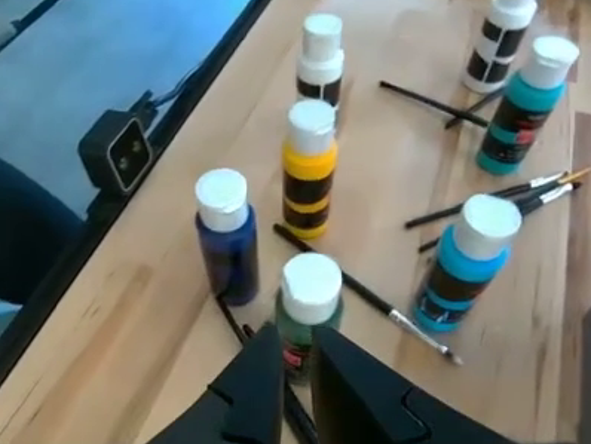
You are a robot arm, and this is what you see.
Input: If a torch held at the camera lights two identical objects, which ends up lit more strongly, the black-and-white bottle at [486, 76] or the yellow bottle at [311, 149]?
[1] the yellow bottle [2] the black-and-white bottle
Output: [1] the yellow bottle
Input: Drawing a vertical divider line midway between the yellow bottle at [311, 149] and the paint bottle at [535, 89], which side of it is the paint bottle at [535, 89] on, right or left?
[1] right [2] left
Output: [1] right
Input: From this camera angle, which side of the yellow bottle at [311, 149] should you search to find the black-and-white bottle at [486, 76]: left or right?
[1] left [2] right
Output: [2] right
Input: Suppose someone stood far beyond both objects, looking straight back toward the camera. Which would be nearer to them, the yellow bottle at [311, 149] or the black-and-white bottle at [486, 76]?
[1] the black-and-white bottle [2] the yellow bottle
Output: [1] the black-and-white bottle
Input: Splitting the image down the middle and listing items per half, on which half's list, left or right, does the paint bottle at [535, 89] appear?
[1] left [2] right
Output: [2] right
Input: In the picture, is moving to the black-and-white bottle at [486, 76] from the centre a move towards or away from the right edge?
[1] towards [2] away from
Output: [1] towards
